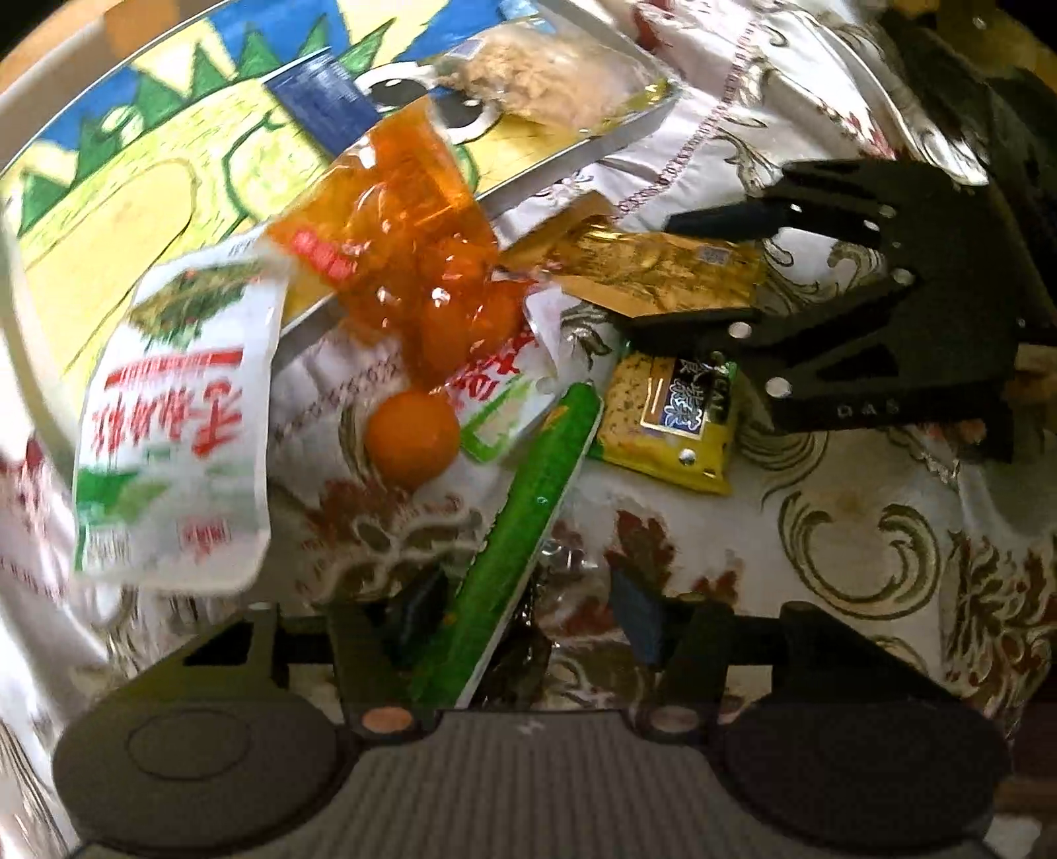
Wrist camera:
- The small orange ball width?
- 0.04 m
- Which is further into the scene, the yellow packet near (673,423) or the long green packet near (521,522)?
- The yellow packet
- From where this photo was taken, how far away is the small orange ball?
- 0.16 m
